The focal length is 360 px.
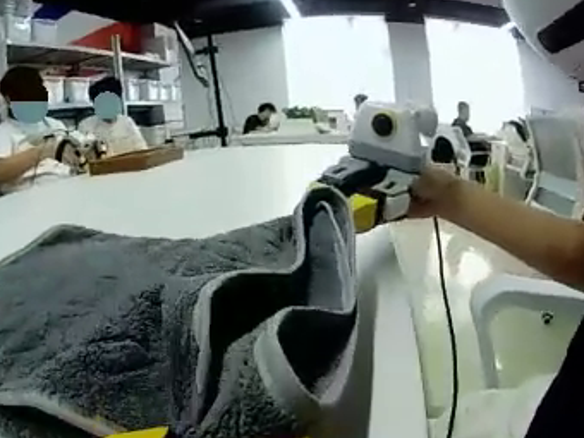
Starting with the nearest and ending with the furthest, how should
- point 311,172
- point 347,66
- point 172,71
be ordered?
point 311,172 < point 172,71 < point 347,66

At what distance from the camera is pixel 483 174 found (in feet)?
14.41

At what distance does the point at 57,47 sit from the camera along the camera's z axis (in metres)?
2.42

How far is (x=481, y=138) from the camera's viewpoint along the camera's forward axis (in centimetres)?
433.4

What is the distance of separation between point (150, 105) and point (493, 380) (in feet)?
15.32

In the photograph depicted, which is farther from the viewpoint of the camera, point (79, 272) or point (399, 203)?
point (399, 203)

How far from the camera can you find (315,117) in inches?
143.53

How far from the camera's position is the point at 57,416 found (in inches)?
4.55

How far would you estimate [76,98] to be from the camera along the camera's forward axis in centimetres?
270.0

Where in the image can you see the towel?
(110,330)

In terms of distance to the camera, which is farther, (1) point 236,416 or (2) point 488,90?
(2) point 488,90

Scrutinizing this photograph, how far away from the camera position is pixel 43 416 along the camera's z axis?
120 millimetres

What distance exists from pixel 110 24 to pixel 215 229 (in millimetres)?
4883

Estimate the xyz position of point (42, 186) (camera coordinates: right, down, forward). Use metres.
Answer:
(-0.893, -0.149, 1.096)

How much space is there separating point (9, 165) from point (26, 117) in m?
0.30

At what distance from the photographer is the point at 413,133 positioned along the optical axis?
1.137 ft

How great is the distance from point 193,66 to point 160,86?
266.4 centimetres

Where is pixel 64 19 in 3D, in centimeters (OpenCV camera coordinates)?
(-238.0, -243.7, 312.6)
